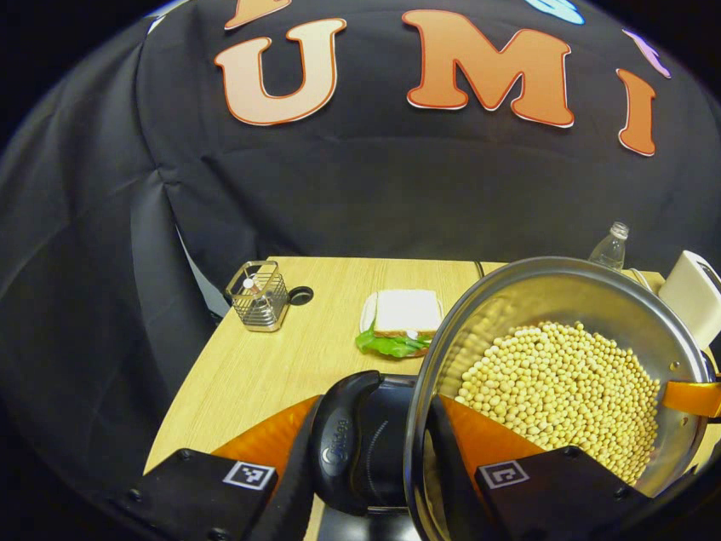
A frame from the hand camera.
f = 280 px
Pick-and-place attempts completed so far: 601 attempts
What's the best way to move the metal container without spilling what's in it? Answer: Grip it firmly and keep it level
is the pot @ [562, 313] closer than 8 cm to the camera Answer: No
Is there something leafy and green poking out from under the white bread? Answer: Yes, it looks like lettuce
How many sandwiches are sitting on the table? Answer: One
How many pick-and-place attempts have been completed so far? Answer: 601 attempts
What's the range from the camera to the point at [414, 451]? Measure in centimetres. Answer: Roughly 9.4 cm
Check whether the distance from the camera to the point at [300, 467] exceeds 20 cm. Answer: No
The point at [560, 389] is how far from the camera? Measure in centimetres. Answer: Roughly 15.7 cm
